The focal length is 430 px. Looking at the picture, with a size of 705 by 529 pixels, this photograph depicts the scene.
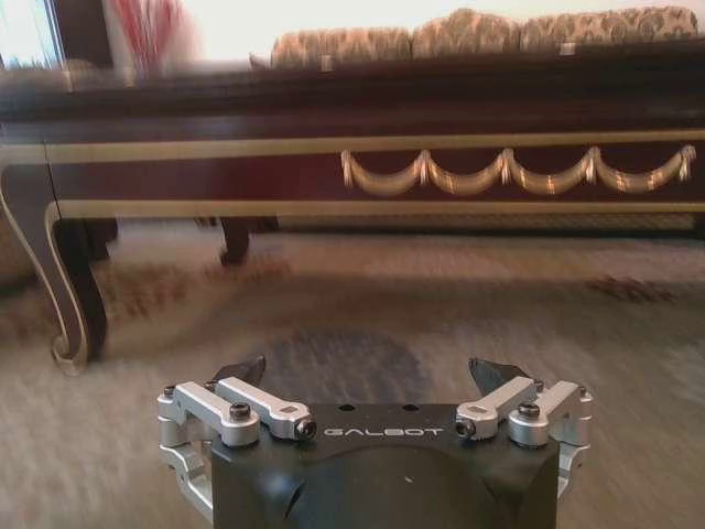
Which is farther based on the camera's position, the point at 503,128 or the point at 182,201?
the point at 182,201

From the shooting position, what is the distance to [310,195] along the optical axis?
649mm

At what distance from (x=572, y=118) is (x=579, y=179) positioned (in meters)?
0.081

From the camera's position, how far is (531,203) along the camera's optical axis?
609 mm

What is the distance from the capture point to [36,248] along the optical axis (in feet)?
2.427

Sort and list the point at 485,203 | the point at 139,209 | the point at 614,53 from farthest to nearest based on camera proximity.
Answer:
the point at 139,209, the point at 485,203, the point at 614,53

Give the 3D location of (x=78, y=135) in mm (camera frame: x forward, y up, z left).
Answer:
(662, 206, 415)

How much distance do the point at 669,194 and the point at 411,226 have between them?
138.9 centimetres

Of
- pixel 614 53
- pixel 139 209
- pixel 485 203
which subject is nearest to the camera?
pixel 614 53

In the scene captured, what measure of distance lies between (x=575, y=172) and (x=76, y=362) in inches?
36.98

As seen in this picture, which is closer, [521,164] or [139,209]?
[521,164]

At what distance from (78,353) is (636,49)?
3.360 ft

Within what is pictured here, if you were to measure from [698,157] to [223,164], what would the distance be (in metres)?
0.645

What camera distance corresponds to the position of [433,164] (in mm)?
602

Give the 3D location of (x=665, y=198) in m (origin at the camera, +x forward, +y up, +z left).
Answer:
(0.575, 0.093, -0.430)

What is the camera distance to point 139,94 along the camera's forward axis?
61.8 centimetres

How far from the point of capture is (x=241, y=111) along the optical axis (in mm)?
616

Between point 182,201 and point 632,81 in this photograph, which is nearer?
point 632,81

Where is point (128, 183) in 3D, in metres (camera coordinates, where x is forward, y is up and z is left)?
(0.688, 0.135, 0.350)

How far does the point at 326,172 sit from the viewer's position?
63.0cm

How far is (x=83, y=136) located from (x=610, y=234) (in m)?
1.882

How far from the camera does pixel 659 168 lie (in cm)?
55.9

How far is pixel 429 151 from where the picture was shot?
0.596m
